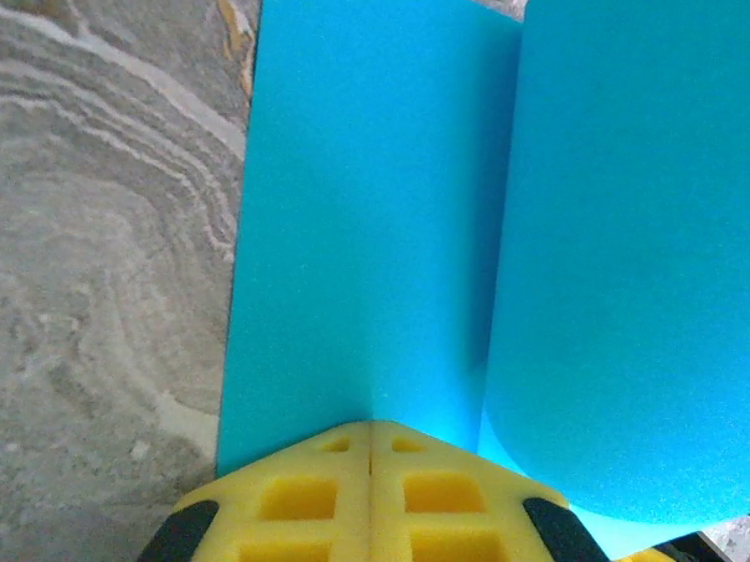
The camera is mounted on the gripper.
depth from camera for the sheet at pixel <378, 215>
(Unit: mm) 76
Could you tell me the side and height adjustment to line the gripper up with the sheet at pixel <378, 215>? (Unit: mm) right by 2, up by 46
